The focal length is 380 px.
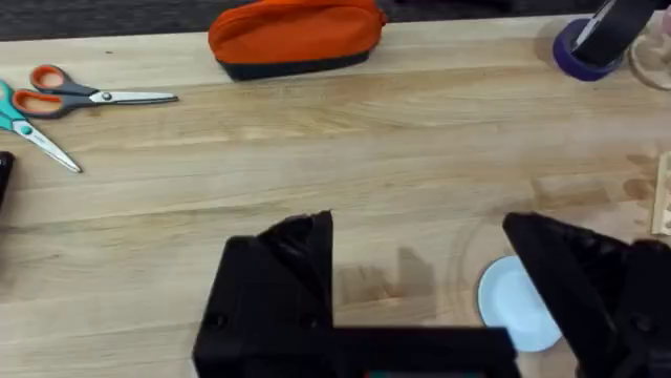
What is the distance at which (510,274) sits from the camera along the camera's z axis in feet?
1.605

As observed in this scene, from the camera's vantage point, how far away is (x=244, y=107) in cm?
53.7

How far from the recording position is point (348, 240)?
493 mm

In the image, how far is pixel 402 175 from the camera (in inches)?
20.60

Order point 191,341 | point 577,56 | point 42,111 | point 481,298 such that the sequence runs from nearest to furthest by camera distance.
1. point 191,341
2. point 481,298
3. point 42,111
4. point 577,56

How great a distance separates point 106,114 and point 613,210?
2.333ft

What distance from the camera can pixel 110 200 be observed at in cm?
48.9

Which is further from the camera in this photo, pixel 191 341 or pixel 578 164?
pixel 578 164

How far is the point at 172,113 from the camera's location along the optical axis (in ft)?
1.733

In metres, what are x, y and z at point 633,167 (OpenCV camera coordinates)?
(0.434, -0.037, 0.549)

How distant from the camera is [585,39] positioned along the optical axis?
53.6 centimetres

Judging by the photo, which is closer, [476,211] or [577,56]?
[476,211]

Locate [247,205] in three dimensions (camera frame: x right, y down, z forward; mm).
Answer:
(-110, 16, 498)

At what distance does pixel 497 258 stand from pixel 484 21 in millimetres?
374

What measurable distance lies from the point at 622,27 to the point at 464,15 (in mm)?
1154

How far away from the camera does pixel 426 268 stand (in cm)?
48.9

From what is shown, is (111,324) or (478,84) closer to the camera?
(111,324)

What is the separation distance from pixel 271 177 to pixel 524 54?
0.436 m

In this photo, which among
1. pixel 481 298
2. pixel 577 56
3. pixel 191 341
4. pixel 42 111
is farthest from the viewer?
pixel 577 56

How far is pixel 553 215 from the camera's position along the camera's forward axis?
0.521 meters

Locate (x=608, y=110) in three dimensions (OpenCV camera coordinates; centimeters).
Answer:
(41.5, -12.3, 57.3)

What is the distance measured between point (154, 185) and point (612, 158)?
2.102 feet

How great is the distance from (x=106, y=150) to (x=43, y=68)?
0.151 m
